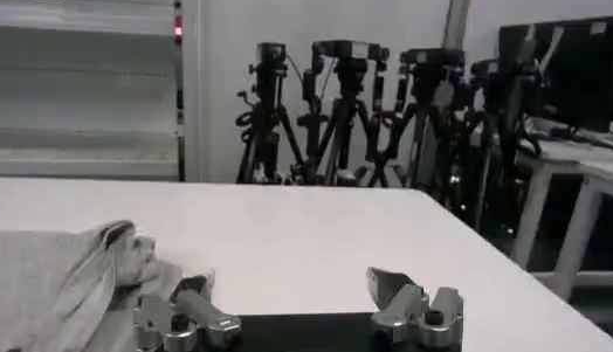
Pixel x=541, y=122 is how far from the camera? 1.69 m
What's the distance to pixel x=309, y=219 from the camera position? 0.57 m
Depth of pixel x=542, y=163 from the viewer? 1.31 m
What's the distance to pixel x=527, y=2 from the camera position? 1.77 m
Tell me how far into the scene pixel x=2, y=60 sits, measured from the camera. 1.23 m
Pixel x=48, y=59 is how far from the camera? 1.25 m
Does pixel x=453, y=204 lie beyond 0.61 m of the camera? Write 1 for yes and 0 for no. 1
